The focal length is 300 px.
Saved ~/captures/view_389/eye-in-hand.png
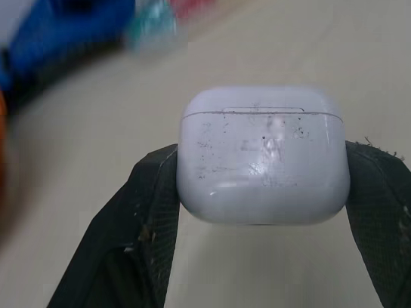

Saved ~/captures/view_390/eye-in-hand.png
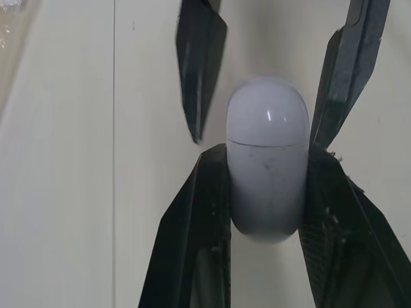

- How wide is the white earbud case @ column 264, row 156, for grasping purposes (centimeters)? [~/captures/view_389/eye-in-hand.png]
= 4.9
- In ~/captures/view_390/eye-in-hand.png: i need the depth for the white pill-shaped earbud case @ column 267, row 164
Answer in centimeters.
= 6.9
